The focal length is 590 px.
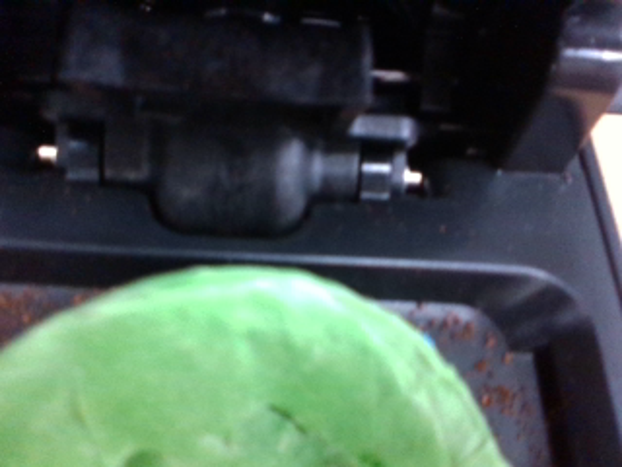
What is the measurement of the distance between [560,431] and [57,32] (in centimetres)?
9.8

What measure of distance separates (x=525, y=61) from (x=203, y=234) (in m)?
0.053

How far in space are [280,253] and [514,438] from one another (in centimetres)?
4.2

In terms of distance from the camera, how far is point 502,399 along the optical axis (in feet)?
0.287

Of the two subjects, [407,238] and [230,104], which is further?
[407,238]

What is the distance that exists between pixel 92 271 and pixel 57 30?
1.61 inches

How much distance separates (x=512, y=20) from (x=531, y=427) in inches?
2.35

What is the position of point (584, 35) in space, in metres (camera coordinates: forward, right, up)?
(0.079, 0.035, 0.026)

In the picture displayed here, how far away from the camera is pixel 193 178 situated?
0.276ft

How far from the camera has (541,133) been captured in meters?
0.090

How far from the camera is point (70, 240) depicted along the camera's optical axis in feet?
0.271

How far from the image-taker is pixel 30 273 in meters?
0.086

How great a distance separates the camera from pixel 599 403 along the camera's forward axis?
0.080 meters

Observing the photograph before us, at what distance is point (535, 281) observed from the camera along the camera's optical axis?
88mm

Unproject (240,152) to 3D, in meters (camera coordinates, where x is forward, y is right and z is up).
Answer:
(0.083, -0.011, 0.011)

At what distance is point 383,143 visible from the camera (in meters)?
0.088

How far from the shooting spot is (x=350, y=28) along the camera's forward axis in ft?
0.209

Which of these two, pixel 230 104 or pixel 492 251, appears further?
pixel 492 251

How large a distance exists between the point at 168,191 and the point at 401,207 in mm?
35

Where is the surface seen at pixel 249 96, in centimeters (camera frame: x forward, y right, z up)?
(6.1, -0.7, 1.4)

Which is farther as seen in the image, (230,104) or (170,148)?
(170,148)
